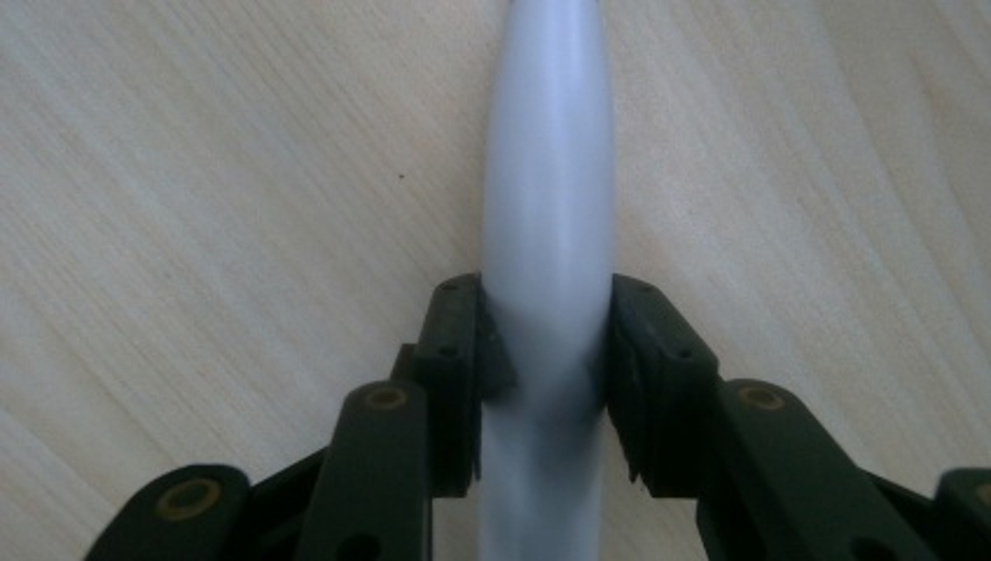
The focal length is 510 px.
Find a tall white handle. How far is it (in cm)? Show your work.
Pixel: (548, 160)
Edge pixels: (482, 279), (610, 281)
Apparent size = √((610 - 482)² + (281 - 279)²) = 128 px
True size ≈ 2.3 cm
Distance from the camera = focal length · true size / apparent size = 510 · 2.3 / 128 = 9.2 cm
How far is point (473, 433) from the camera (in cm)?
7.7
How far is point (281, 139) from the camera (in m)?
0.110
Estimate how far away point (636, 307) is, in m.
0.086
